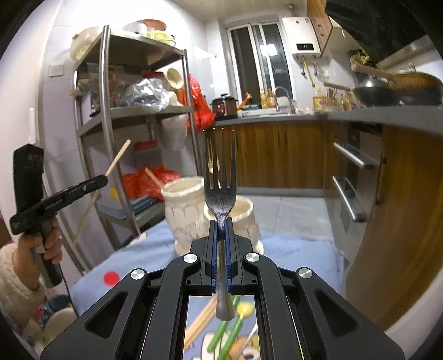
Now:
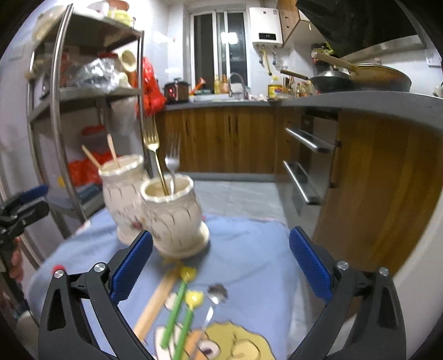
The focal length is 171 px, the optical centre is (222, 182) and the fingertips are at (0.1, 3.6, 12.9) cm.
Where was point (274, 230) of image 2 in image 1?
[322, 248]
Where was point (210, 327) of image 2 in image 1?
[256, 335]
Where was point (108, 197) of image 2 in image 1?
[170, 215]
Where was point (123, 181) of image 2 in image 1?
[186, 202]
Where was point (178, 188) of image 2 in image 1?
[239, 209]
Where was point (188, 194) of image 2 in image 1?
[249, 217]
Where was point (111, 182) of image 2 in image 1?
[175, 202]
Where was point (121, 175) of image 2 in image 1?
[184, 197]
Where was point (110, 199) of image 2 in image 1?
[172, 217]
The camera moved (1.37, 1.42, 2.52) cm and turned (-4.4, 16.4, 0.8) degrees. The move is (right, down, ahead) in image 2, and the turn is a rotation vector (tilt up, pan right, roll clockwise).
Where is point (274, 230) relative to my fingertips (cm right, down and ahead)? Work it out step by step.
In image 1: (322, 248)
Lens distortion: too large to triangulate
Estimated depth ≈ 31.0 cm
Right of the camera ≈ 10.1 cm
Down from the camera ≈ 9.2 cm
Offset = (right, down, depth) − fingertips = (10.1, 9.2, 31.0) − (0.1, 3.6, 12.9) = (10.0, 5.6, 18.1) cm
Between the fingers? no
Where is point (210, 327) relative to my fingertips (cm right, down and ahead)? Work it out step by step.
In image 1: (256, 335)
Lens distortion: too large to triangulate
Estimated depth ≈ 14.8 cm
Right of the camera ≈ -1.4 cm
Down from the camera ≈ 17.1 cm
Offset = (right, down, depth) − fingertips = (-1.4, 17.1, 14.8) − (0.1, 3.6, 12.9) = (-1.5, 13.5, 1.9) cm
Between the fingers? no
